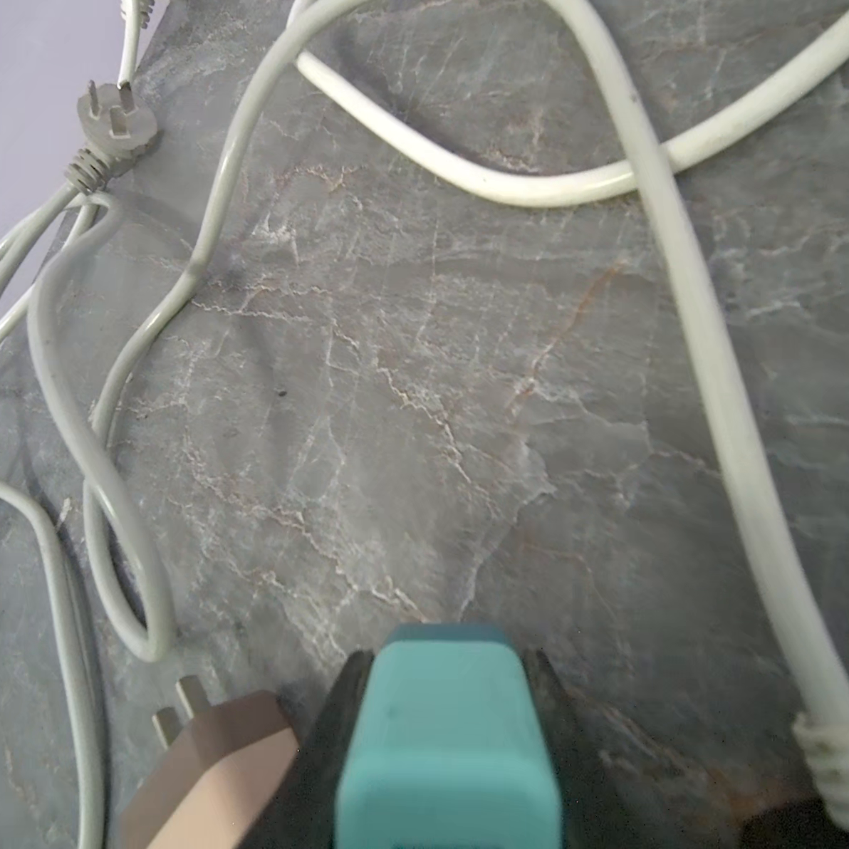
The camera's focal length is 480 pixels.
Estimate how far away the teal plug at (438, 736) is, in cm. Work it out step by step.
Actual size ≈ 2.5 cm
Endpoints: (352, 736), (543, 736)
Apparent size = 543 − 352 = 191 px
Distance = focal length × actual size ÷ apparent size = 480 × 2.5 ÷ 191 = 6.3 cm
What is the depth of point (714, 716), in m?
0.09
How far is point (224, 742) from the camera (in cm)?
11.8
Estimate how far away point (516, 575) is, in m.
0.11
